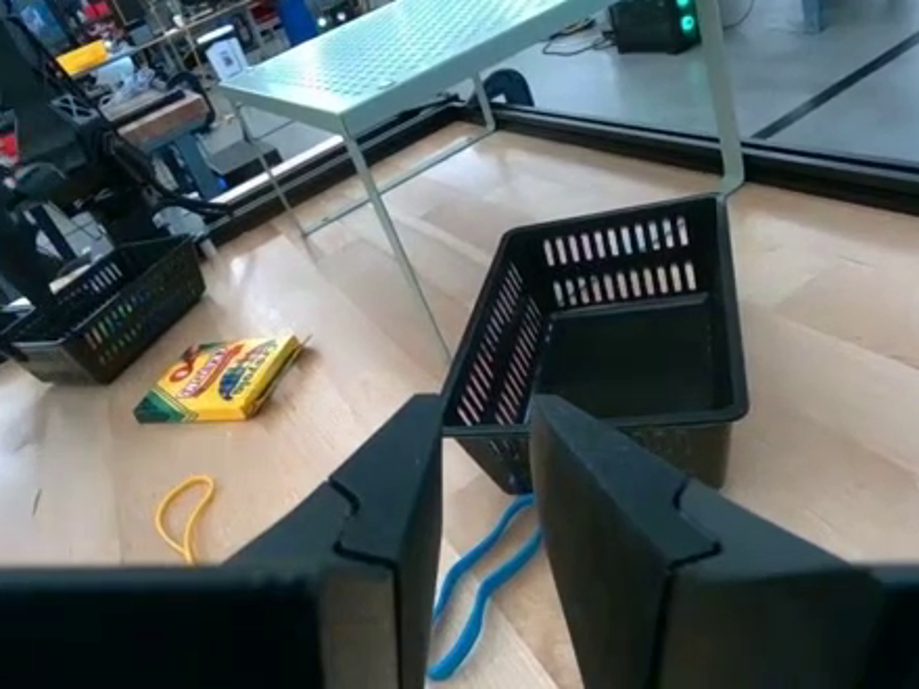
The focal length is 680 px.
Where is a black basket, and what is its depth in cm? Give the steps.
Location: (78, 341)
Edges: (34, 374), (196, 252)
Size in the image = √((196 - 34)² + (374 - 252)²) = 203 px
True size ≈ 16.2 cm
Distance = focal length · true size / size in the image = 680 · 16.2 / 203 = 54.3 cm
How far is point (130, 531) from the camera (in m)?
0.36
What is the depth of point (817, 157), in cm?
39.4
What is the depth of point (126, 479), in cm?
40.6
